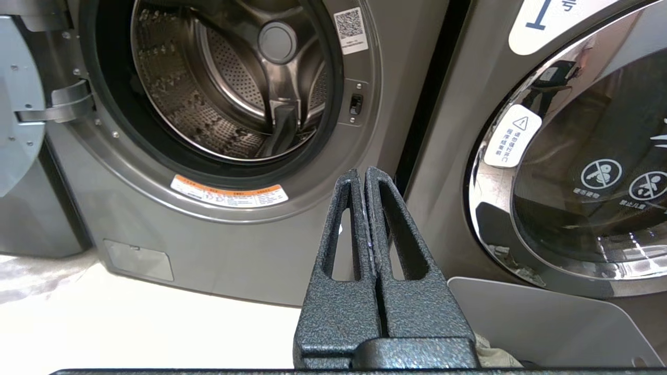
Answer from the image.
Query: Say whether the surface at (105, 350) sits closer to the lens than the surface at (492, 255) does. Yes or no?
Result: no
Query: At what distance from the camera does the surface at (146, 27) appear? Answer in a sentence.
Result: The z-distance from the camera to the surface at (146, 27) is 819 mm.
Query: Give me the depth of the surface at (52, 76). Answer in a sentence.
Result: The depth of the surface at (52, 76) is 564 mm.
Query: How far does the camera sit from the surface at (216, 320)? Answer in a sentence.
Result: The surface at (216, 320) lies at roughly 857 mm from the camera.
